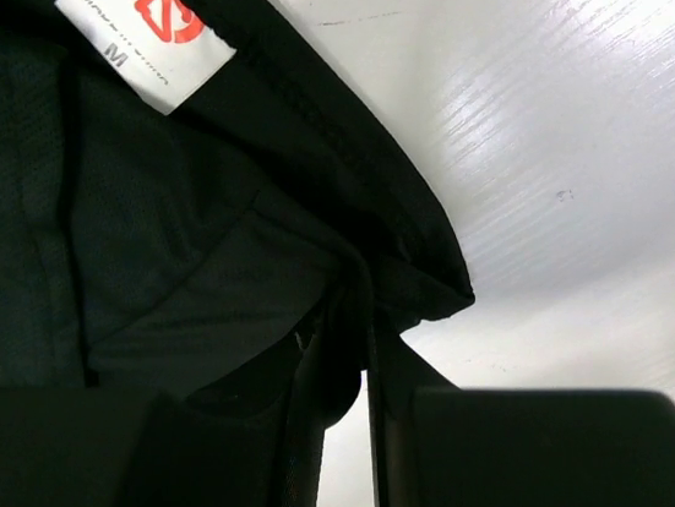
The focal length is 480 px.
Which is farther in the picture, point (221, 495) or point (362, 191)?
point (362, 191)

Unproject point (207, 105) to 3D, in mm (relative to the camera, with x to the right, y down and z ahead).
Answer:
(-31, -35, 115)

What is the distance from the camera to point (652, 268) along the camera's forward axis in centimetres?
13.4

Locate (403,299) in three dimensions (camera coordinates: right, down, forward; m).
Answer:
(0.020, 0.014, 0.142)

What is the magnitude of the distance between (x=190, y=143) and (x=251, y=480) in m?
0.08

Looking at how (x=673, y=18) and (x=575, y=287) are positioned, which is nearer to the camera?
(x=673, y=18)

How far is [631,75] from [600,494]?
103mm

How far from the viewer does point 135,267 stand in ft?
0.47

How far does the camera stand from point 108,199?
0.13 metres

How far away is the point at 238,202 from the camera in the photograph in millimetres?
128

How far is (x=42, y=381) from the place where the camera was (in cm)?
17.7

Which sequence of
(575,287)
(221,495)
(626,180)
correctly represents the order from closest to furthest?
1. (221,495)
2. (626,180)
3. (575,287)

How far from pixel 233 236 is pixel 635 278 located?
4.64 inches

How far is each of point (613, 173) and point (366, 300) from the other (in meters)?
0.07

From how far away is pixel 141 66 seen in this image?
0.362 feet

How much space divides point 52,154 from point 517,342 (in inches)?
5.74

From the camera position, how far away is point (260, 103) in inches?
4.45

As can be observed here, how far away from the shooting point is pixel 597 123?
10.9cm

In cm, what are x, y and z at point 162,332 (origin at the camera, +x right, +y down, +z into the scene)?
(-5.6, 2.6, 15.9)

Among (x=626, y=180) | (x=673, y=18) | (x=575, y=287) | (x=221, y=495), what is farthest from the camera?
(x=575, y=287)

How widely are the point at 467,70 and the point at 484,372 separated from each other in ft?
0.36

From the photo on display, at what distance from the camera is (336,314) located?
142mm

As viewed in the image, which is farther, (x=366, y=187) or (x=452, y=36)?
(x=366, y=187)
